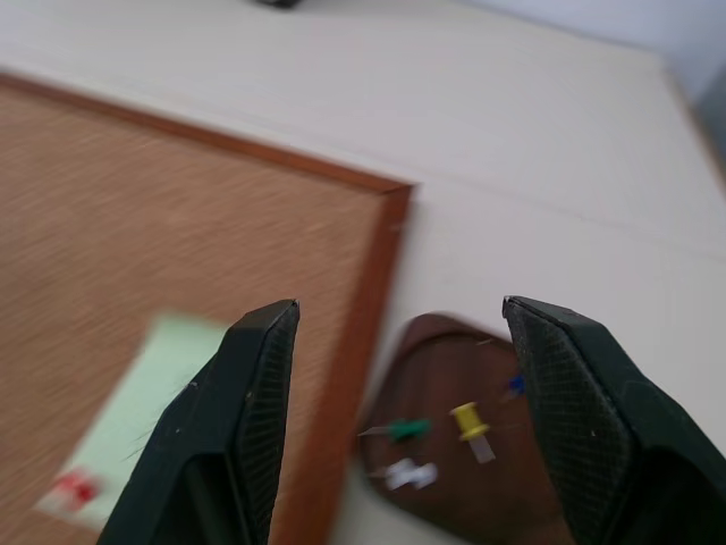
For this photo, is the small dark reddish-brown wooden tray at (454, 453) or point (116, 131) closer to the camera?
the small dark reddish-brown wooden tray at (454, 453)
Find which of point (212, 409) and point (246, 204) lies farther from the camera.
point (246, 204)
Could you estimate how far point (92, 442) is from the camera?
14.8 cm
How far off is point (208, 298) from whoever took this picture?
19.4 cm
